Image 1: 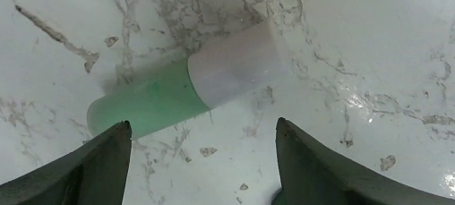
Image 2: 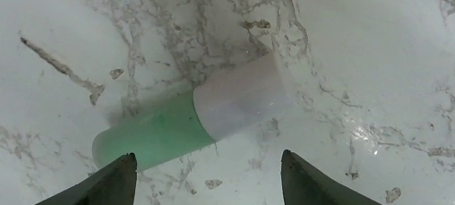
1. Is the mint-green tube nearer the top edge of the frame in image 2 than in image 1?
No
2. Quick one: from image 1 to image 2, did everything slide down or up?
Down
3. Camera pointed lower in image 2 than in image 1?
No
